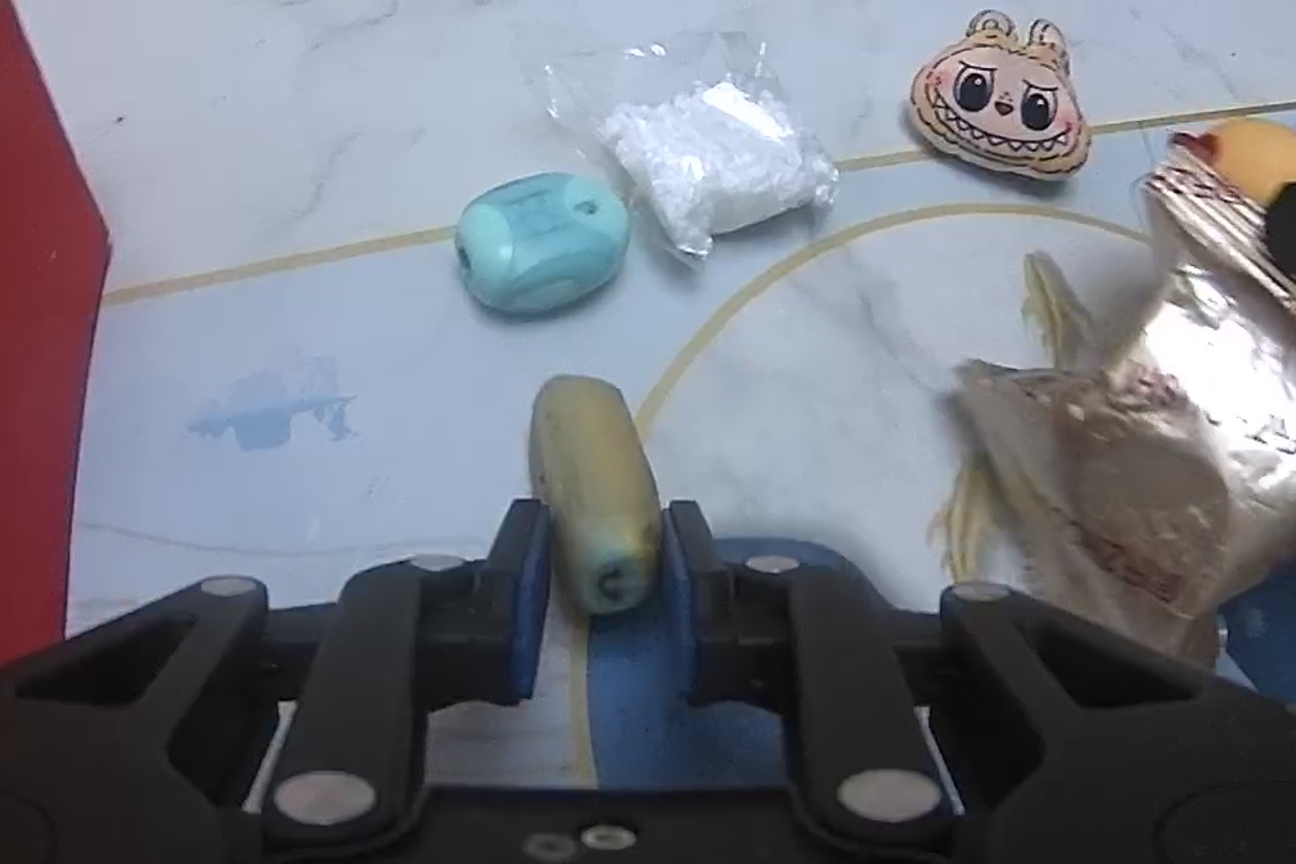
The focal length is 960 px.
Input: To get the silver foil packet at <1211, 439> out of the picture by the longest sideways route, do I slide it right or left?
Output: left
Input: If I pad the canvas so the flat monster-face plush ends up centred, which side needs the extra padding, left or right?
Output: right
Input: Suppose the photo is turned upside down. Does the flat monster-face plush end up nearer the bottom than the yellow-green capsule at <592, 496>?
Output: yes
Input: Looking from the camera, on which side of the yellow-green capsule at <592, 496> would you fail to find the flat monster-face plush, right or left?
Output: left
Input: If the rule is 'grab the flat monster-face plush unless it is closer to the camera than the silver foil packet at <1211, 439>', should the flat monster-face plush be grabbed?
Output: yes
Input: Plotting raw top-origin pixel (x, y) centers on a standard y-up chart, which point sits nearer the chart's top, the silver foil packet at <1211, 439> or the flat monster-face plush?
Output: the silver foil packet
